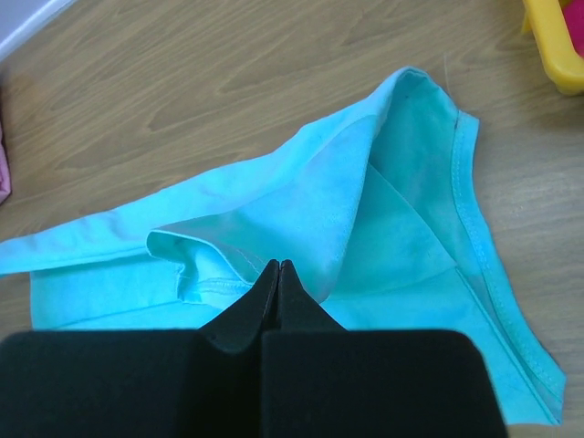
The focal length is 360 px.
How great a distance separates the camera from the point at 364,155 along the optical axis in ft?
0.767

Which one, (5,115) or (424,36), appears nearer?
(424,36)

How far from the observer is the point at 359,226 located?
274mm

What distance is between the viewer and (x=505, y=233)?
0.779 feet

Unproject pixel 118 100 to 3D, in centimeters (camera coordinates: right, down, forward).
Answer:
(-22.1, -15.0, 44.4)

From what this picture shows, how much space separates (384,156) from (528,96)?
0.333 ft

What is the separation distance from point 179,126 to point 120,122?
10.3 centimetres

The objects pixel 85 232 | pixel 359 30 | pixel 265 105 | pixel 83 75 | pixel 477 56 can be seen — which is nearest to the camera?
pixel 477 56

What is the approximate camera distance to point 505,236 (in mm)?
237

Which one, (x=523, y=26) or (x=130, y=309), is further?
(x=130, y=309)

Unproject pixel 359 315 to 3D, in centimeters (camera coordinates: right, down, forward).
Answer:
(5.0, 7.2, 27.4)

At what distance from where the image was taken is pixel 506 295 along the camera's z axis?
0.763ft

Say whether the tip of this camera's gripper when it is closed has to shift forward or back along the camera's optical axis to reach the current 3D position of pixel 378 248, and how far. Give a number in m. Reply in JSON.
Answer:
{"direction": "forward", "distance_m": 0.117}

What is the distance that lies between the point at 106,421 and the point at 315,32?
345 millimetres

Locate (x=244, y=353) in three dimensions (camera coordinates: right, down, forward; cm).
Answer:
(-0.6, 1.7, 4.5)

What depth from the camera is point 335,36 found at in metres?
0.309

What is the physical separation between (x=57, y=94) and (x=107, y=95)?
11.8 cm

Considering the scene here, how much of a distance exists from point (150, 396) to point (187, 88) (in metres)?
0.406

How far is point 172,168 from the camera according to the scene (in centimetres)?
38.9

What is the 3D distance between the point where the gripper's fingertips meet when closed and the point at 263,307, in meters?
0.054

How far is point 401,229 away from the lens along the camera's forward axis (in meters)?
0.260

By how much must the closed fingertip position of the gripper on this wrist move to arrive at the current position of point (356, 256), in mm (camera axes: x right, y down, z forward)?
(53, 8, 123)

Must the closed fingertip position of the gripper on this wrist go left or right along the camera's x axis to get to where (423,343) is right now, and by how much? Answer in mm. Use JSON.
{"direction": "right", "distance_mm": 18}

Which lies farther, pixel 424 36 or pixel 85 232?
pixel 85 232

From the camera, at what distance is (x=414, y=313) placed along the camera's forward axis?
25.6cm

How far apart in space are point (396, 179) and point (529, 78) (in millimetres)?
109

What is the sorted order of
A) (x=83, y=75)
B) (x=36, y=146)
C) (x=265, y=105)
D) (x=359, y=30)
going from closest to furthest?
1. (x=359, y=30)
2. (x=265, y=105)
3. (x=83, y=75)
4. (x=36, y=146)
